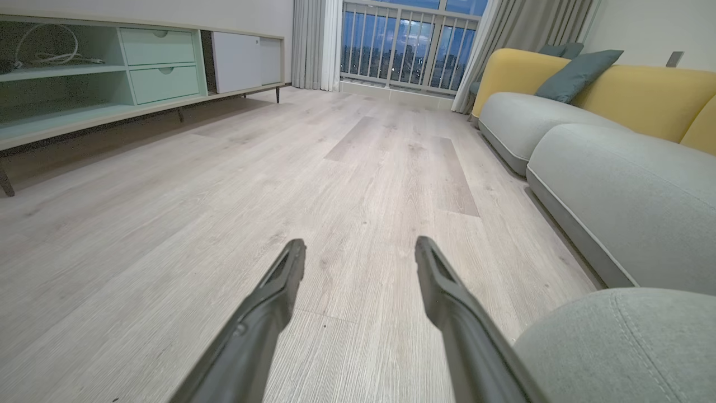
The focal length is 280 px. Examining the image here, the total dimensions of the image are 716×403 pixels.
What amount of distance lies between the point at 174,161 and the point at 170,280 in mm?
764

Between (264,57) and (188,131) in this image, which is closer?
(188,131)

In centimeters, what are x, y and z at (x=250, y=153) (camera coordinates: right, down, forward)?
(-54.1, -24.6, 141.0)

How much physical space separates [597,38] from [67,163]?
4031 millimetres

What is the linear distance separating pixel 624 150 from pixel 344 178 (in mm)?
997

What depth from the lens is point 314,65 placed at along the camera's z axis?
338.0 centimetres

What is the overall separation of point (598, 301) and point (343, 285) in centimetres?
51.7

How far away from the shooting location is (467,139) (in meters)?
2.217

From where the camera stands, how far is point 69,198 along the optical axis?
2.875 feet

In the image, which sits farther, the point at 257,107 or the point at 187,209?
the point at 257,107

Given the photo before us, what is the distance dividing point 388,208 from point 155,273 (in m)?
0.748

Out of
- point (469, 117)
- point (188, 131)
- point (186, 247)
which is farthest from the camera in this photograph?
point (469, 117)

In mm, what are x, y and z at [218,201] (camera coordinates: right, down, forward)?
(-483, -2, 973)

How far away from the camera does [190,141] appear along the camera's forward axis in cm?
144.9

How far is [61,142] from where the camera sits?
4.084ft

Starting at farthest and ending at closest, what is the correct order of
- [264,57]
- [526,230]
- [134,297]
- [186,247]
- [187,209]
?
[264,57], [526,230], [187,209], [186,247], [134,297]

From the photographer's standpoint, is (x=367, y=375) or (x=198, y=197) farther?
(x=198, y=197)

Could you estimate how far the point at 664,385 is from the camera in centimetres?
18.5

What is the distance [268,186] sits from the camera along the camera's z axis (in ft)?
3.653

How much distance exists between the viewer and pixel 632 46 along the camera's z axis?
209.6 centimetres

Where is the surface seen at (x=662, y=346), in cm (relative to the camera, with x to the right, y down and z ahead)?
(24.0, 11.3, 20.8)

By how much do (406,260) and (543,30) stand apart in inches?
136.80

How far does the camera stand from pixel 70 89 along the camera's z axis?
1.204 meters
